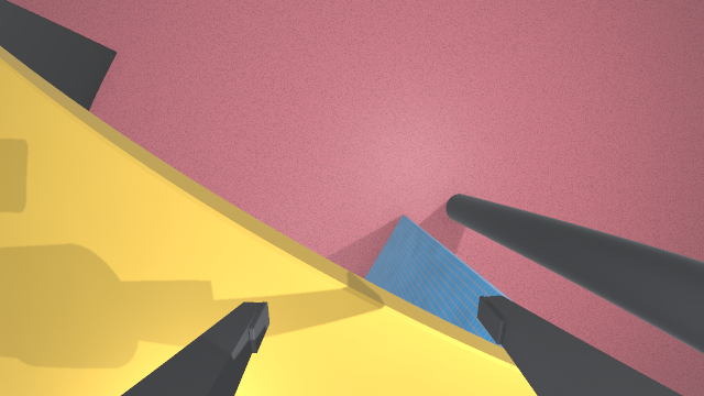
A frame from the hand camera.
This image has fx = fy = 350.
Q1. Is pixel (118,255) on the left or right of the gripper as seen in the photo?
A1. left

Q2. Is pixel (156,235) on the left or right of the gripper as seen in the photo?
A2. left

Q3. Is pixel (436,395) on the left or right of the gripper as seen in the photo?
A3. right

